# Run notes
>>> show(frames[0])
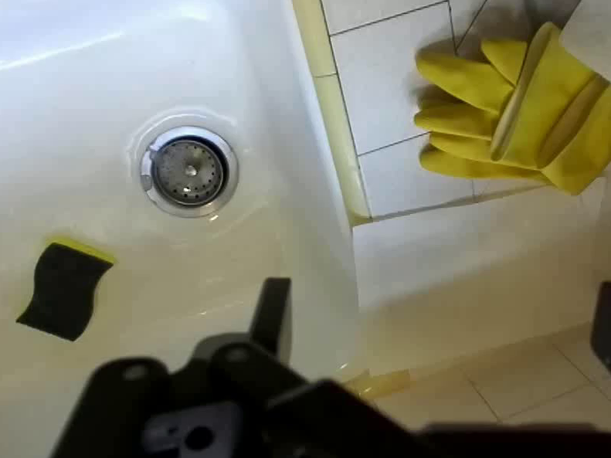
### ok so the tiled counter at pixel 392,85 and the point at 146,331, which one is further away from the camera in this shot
point at 146,331

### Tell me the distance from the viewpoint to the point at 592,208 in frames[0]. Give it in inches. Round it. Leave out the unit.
24

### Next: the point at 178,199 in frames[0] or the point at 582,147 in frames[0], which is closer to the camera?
point at 582,147 in frames[0]

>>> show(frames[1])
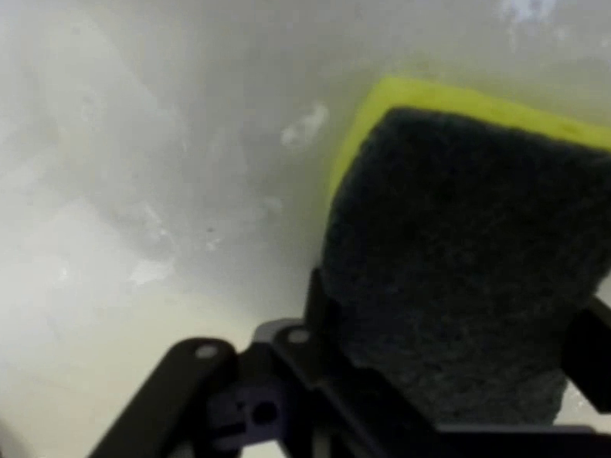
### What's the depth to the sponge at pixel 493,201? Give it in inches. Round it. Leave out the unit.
5

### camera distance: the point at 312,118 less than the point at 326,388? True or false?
False.

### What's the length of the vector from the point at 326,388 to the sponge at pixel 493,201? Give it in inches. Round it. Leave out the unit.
2

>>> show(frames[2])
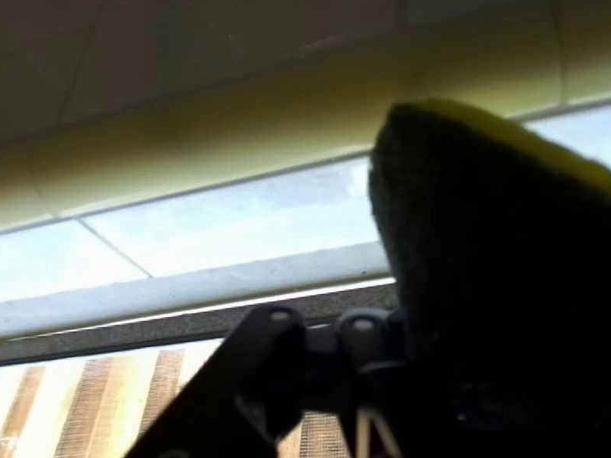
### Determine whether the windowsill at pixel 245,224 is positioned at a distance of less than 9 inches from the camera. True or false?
True.

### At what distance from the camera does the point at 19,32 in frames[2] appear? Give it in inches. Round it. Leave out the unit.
9

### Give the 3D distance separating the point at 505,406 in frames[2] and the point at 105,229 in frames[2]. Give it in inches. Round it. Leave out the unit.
5

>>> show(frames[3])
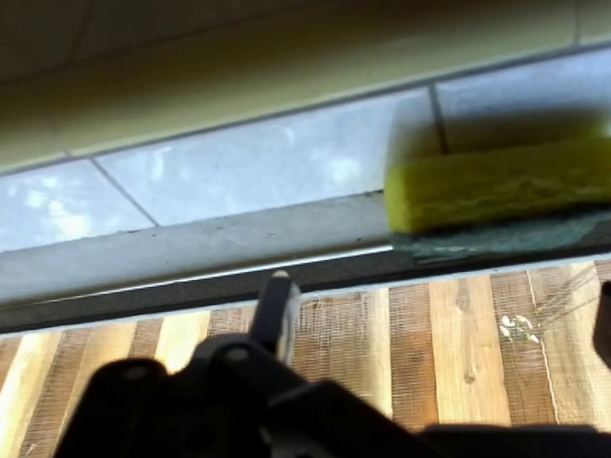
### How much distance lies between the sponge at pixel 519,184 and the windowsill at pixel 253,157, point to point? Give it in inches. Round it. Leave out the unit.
3

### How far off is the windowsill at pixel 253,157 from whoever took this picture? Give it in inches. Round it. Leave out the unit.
7

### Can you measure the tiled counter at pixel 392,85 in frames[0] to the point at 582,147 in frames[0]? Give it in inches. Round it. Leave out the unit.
7

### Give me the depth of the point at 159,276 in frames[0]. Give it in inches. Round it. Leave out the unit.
28

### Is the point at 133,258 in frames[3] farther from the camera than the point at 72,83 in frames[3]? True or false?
True.

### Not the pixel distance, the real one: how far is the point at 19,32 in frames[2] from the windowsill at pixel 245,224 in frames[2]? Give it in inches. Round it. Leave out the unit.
5

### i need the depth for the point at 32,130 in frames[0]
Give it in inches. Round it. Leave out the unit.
24

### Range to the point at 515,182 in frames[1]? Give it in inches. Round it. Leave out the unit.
5

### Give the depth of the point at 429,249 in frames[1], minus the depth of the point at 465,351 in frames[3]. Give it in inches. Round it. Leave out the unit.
-48

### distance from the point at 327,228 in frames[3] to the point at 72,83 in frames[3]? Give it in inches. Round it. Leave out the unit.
6

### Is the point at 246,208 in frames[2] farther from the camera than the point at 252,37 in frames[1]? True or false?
True.

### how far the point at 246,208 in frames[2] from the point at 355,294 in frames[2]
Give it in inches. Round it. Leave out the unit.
6

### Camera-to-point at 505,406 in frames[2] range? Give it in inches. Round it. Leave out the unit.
4

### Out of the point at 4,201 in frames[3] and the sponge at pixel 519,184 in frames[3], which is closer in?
sponge at pixel 519,184 in frames[3]

